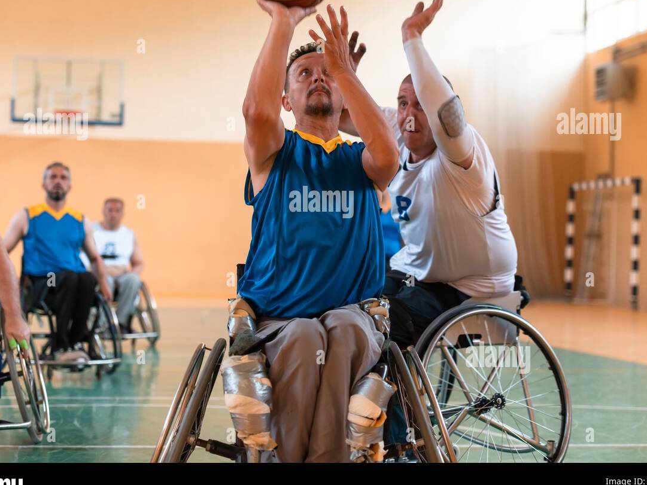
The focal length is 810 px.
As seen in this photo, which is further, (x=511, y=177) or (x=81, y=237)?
(x=511, y=177)

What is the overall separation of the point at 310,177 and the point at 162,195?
10902 mm

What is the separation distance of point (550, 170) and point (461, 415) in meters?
10.3

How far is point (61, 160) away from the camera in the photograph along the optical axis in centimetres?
1213

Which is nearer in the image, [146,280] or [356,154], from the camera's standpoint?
[356,154]

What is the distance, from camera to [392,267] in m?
2.81

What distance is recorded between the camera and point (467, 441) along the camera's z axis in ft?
10.4

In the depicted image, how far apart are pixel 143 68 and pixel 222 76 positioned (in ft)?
3.86

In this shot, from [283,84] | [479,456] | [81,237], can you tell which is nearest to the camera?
[283,84]

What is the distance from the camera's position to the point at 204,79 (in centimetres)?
1185

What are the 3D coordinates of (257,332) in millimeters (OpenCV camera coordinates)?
(-150, 206, 1846)

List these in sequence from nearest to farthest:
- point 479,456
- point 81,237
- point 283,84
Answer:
1. point 283,84
2. point 479,456
3. point 81,237

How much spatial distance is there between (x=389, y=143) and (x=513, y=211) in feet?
34.1

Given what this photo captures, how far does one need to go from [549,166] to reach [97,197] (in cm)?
685

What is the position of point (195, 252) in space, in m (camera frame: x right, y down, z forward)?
(-1.99, 0.15, 12.54)

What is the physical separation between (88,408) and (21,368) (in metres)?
0.89

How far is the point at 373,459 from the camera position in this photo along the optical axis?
170 centimetres

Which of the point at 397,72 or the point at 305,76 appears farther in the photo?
the point at 397,72

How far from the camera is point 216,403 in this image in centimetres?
399

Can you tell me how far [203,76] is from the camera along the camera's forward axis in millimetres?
11850

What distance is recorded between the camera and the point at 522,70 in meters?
11.8

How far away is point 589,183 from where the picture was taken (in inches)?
462

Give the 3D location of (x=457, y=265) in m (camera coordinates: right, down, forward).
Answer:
(0.43, 0.07, 2.58)
